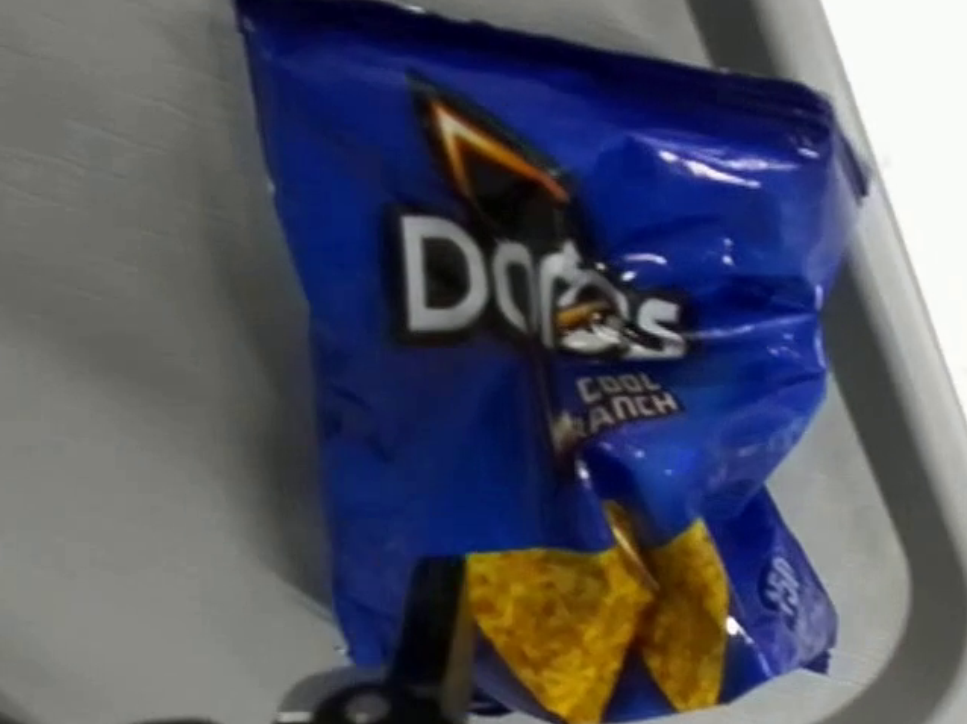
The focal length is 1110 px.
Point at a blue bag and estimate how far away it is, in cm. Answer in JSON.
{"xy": [567, 206], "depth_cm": 17.4}
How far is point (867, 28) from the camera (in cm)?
22.0
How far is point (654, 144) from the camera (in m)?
0.171
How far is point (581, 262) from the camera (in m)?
0.178
